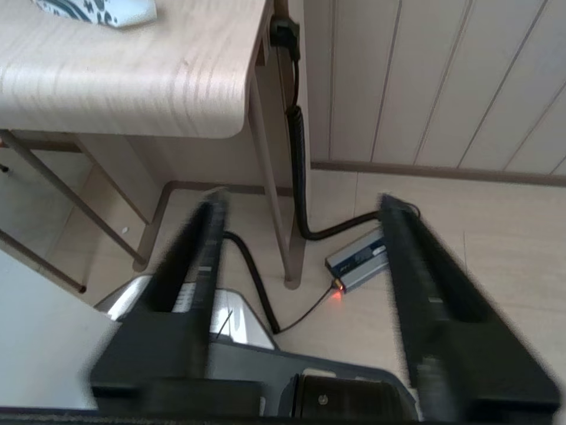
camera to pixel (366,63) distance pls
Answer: 0.858 m
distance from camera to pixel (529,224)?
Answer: 1.094 m
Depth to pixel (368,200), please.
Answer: 1.192 m
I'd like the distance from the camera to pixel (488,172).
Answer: 1.140 m
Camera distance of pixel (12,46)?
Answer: 0.477 m
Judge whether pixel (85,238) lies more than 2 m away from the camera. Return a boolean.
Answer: False
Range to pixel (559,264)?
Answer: 1.033 m
